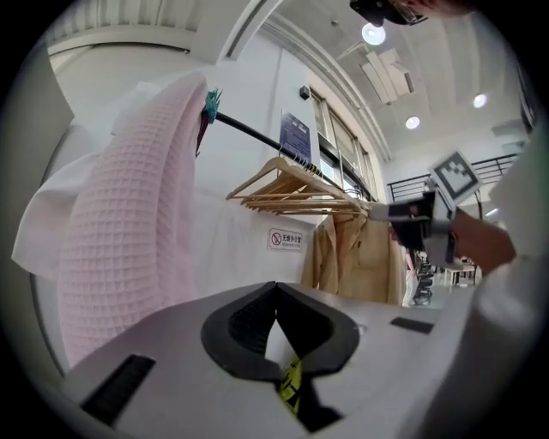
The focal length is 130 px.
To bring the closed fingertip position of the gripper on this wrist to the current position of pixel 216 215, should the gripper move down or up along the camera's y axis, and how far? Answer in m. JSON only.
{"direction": "up", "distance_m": 0.068}

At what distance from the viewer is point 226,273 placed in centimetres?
50.8

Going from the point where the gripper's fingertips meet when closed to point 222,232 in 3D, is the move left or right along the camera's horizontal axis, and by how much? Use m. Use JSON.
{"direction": "left", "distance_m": 0.228}

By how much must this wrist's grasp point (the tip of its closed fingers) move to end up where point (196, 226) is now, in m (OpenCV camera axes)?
(-0.311, -0.023, 0.349)

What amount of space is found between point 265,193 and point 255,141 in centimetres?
37.0

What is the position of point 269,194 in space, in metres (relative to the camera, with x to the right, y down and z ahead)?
(-0.021, -0.105, 0.536)

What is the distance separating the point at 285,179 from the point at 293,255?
0.46m

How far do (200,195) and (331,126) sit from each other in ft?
9.53

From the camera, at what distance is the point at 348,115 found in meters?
2.80

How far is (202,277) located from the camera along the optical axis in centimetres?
44.6

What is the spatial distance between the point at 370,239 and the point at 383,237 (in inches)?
2.35

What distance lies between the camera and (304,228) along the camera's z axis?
824 millimetres

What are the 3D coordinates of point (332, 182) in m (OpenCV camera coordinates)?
(0.317, -0.204, 0.666)

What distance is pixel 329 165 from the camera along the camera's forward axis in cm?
191.1

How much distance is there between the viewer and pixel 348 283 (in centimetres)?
53.2

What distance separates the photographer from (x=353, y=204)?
1.252 feet

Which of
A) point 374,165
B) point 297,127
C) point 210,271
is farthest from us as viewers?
point 374,165

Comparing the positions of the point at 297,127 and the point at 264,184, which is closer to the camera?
the point at 264,184

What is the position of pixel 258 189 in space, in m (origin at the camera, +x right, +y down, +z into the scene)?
(-0.082, -0.153, 0.642)

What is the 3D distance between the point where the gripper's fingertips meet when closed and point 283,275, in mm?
631

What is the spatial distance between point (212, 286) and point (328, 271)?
0.57 metres

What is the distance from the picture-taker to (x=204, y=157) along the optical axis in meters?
0.50

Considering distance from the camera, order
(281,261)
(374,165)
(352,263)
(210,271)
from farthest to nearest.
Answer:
(374,165) > (281,261) > (352,263) > (210,271)

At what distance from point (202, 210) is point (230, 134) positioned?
1.397 ft

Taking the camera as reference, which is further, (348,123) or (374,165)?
(374,165)

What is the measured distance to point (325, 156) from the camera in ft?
5.80

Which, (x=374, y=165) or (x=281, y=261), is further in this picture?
(x=374, y=165)
